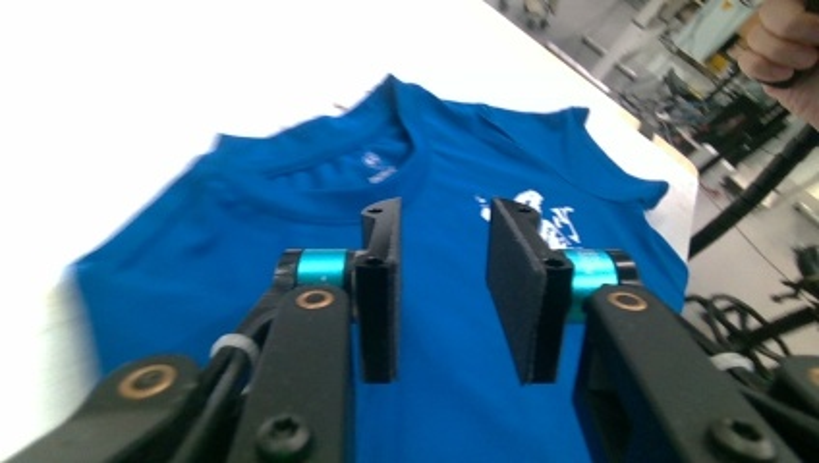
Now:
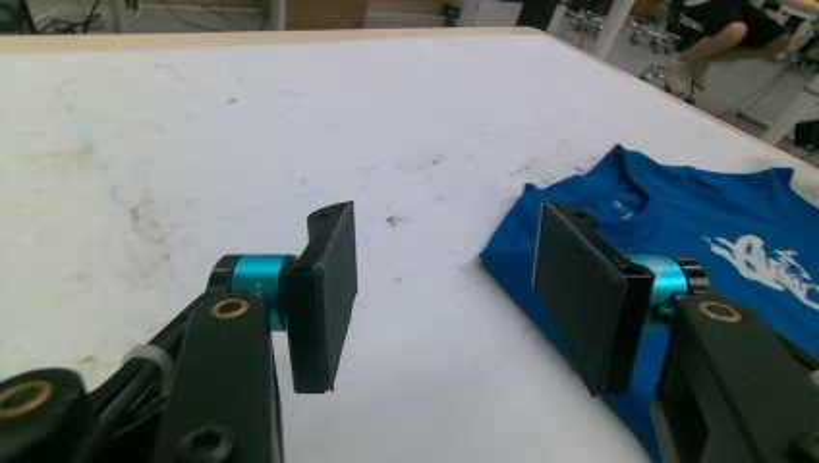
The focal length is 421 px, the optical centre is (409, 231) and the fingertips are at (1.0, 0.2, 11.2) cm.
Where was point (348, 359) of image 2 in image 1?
out of view
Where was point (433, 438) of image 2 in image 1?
out of view
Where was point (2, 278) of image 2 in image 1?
out of view
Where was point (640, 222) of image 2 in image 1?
[396, 183]
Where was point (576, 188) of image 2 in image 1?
[318, 136]
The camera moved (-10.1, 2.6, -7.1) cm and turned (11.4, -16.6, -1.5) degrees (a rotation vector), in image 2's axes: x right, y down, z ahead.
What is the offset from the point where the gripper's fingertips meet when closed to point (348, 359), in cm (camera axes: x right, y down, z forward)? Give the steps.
Match in image 1: out of view, so can't triangulate
Depth by eye ≈ 17.0 cm
Right of the camera = (x - centre x) * depth / focal length = (348 - 409) * 17.0 / 421 = -2.5 cm
Down from the camera = (y - centre y) * depth / focal length = (359 - 231) * 17.0 / 421 = 5.2 cm
From the fingertips = (right, down, depth) - fingertips = (-2.5, 5.2, 17.0) - (1.0, 0.2, 11.2) = (-3.5, 5.0, 5.8) cm
Is that point where the fingertips would close? no
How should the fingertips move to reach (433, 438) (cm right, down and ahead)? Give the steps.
Match in image 1: out of view, so can't triangulate
Depth by eye ≈ 15.4 cm
Right of the camera = (x - centre x) * depth / focal length = (433 - 409) * 15.4 / 421 = 0.9 cm
Down from the camera = (y - centre y) * depth / focal length = (438 - 231) * 15.4 / 421 = 7.6 cm
From the fingertips = (right, down, depth) - fingertips = (0.9, 7.6, 15.4) - (1.0, 0.2, 11.2) = (-0.1, 7.4, 4.2) cm
Is that point where the fingertips would close? no
